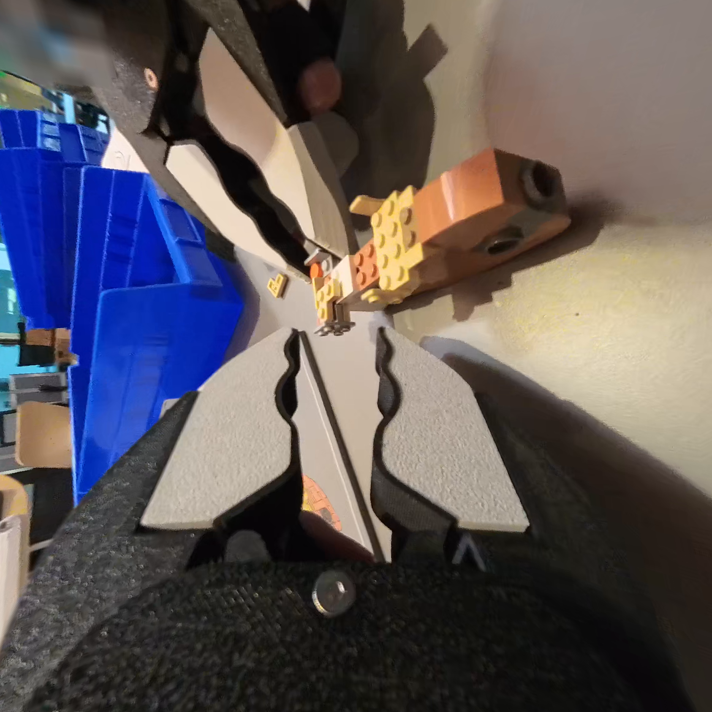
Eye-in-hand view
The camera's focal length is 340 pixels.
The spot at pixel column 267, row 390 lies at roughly 3.6 inches from the camera.
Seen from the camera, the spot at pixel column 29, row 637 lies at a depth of 1.8 inches.
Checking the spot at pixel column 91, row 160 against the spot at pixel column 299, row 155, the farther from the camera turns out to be the spot at pixel column 91, row 160.
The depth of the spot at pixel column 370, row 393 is 7.1 inches.
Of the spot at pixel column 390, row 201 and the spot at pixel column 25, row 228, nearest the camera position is the spot at pixel column 390, row 201.
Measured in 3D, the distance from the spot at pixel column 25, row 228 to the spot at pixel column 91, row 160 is 5.2 inches.
